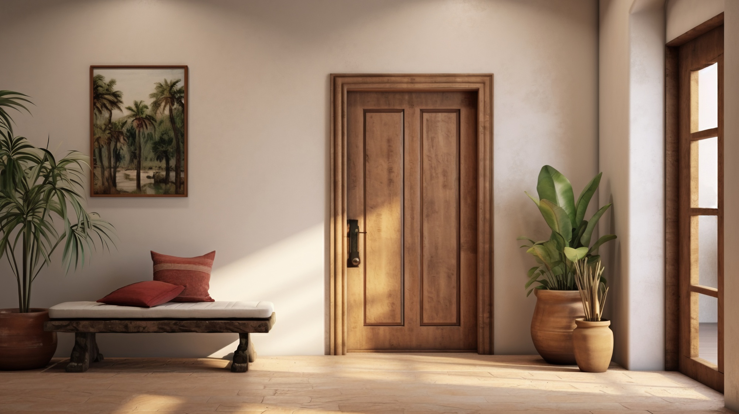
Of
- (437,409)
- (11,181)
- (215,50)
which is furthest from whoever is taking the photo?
(215,50)

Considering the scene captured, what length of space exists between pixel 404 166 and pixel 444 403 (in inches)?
84.3

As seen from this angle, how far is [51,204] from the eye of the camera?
411cm

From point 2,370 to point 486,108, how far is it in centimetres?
420

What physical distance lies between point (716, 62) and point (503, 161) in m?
1.63

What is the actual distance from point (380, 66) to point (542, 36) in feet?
4.54

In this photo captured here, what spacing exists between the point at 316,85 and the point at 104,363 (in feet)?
9.04

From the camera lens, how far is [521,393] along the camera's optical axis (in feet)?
11.4

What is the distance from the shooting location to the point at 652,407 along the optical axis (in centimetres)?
322

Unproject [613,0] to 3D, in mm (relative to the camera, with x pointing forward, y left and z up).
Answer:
(4395, -1924, 1629)

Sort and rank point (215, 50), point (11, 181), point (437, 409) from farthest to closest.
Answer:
point (215, 50) > point (11, 181) > point (437, 409)

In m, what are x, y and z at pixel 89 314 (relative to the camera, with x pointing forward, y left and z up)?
(3.89, 1.96, -0.75)

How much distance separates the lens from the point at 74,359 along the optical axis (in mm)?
4023

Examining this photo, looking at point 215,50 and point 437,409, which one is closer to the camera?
point 437,409

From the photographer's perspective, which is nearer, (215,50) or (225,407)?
(225,407)

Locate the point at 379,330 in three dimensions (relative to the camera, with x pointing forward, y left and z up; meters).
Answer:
(4.75, -0.09, -1.06)

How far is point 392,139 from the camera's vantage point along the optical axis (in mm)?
4770

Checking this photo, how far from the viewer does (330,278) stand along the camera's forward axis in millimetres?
4590

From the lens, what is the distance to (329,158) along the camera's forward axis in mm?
4617

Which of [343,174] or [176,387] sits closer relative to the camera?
[176,387]

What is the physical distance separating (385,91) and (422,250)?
139 cm

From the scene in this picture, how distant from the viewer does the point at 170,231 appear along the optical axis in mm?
4602

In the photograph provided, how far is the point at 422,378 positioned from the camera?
384cm
